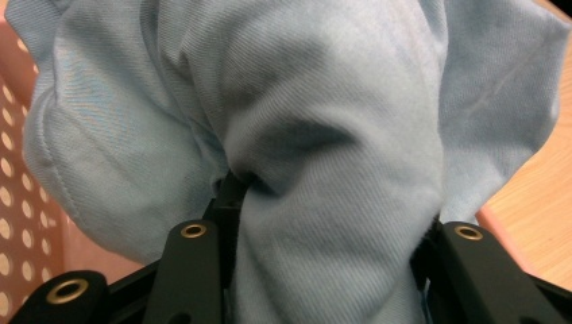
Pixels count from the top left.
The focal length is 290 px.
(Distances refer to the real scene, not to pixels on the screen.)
As the crow flies, the spot at [328, 132] to the spot at [373, 27] is 0.027 m.
The camera is separated from the spot at [373, 27] by 0.065 m.
For the spot at [166, 204] versus the spot at [518, 208], the deeper object is the spot at [518, 208].
In this image, the depth of the spot at [213, 212] is roughly 0.076 m.
